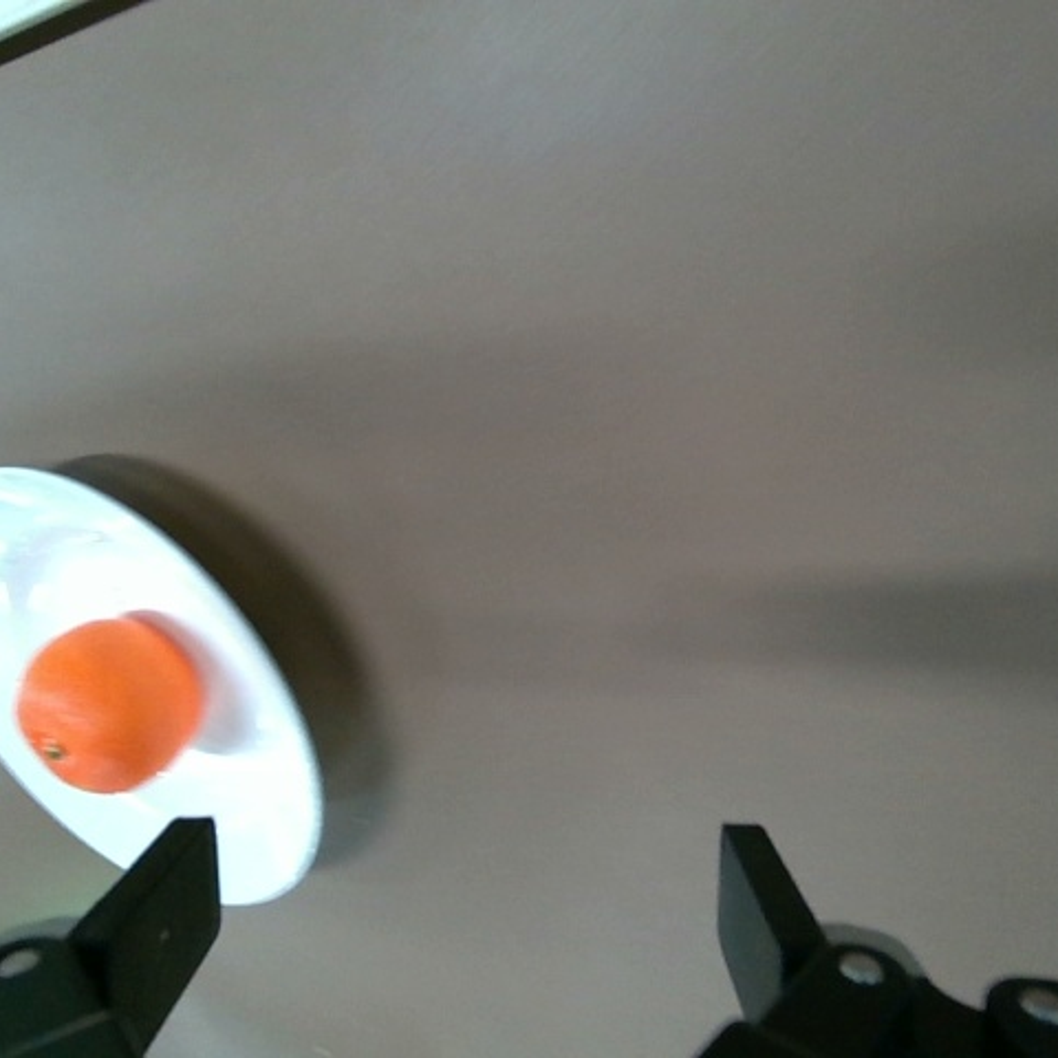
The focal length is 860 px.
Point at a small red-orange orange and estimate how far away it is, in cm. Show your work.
Location: (106, 699)
Endpoints: (58, 637), (166, 768)
Apparent span = √((166 − 58)² + (768 − 637)²) = 170 px
Actual span ≈ 7.0 cm
Distance = focal length × actual span / apparent span = 860 × 7.0 / 170 = 35.4 cm
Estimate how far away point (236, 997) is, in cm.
49.9
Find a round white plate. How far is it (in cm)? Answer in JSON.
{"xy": [1, 554], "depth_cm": 37.4}
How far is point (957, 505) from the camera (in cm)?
21.5
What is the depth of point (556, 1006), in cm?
37.2
